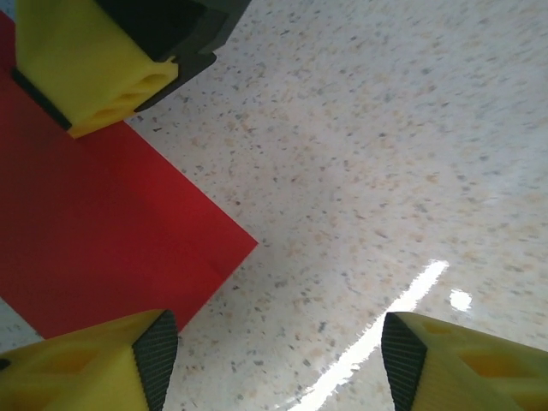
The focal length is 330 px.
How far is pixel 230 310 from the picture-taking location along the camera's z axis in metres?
0.157

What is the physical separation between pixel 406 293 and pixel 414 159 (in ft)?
0.229

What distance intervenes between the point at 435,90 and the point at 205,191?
0.449 feet

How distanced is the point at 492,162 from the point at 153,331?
18.8cm

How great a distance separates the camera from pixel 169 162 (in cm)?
16.3

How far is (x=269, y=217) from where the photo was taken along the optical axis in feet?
0.541

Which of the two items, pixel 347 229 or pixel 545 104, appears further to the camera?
pixel 545 104

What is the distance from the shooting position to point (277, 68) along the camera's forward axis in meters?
0.176

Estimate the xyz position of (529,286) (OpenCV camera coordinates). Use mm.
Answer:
(134, 43, 173)

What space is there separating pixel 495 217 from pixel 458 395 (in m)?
0.150

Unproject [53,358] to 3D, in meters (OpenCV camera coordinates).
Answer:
(-0.044, 0.031, 0.066)

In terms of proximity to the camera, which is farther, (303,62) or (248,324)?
(303,62)

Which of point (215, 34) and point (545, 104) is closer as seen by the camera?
point (215, 34)

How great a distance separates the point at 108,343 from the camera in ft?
0.230

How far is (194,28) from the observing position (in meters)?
0.080

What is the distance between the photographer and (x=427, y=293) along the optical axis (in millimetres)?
168

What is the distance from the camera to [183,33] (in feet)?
0.267

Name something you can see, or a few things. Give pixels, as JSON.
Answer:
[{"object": "red paper", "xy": [95, 223]}]
